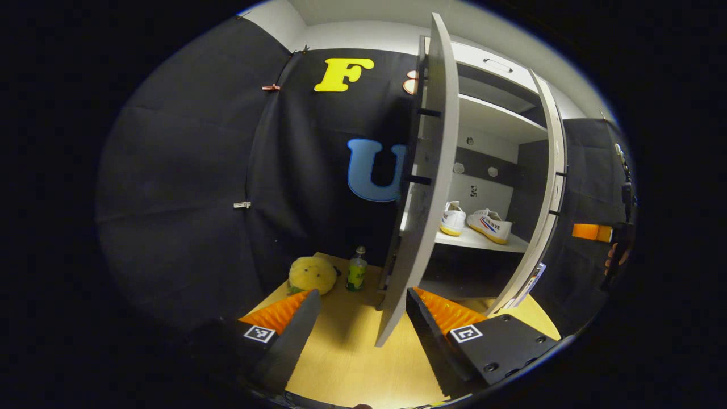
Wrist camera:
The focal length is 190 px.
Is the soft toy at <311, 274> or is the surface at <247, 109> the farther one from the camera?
surface at <247, 109>
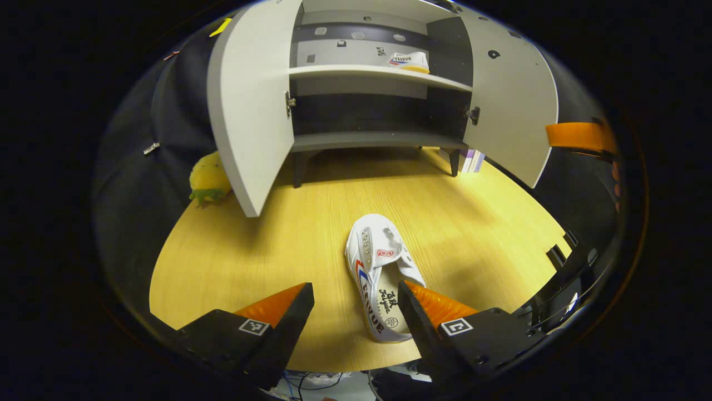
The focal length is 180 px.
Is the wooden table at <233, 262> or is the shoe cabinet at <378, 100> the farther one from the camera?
shoe cabinet
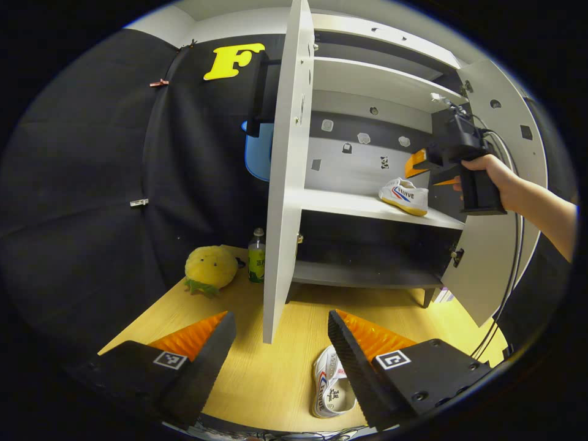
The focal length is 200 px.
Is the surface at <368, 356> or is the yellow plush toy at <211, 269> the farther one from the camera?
yellow plush toy at <211, 269>
